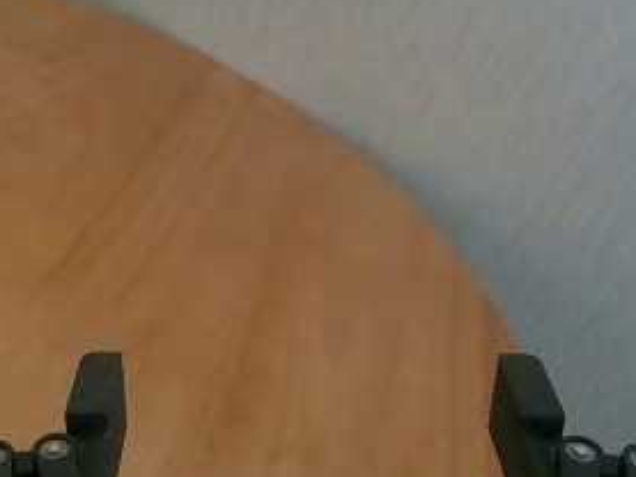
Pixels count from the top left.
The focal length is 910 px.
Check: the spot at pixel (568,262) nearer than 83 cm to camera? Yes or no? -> Yes.
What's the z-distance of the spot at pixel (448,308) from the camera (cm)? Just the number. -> 47.1
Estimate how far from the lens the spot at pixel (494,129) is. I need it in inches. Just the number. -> 21.9
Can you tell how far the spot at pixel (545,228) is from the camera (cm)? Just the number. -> 56.9
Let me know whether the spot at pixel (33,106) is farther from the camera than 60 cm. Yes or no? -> No.
